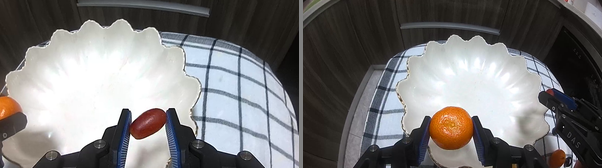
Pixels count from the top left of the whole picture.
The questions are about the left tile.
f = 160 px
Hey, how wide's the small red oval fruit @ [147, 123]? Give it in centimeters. Approx. 1.7 centimeters.
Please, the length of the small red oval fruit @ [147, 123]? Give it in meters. Approx. 0.030 meters.
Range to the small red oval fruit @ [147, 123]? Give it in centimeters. Approx. 11.0 centimeters.
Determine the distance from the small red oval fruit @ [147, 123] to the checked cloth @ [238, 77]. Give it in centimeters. Approx. 23.2 centimeters.
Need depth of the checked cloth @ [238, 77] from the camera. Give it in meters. Approx. 0.269 meters.
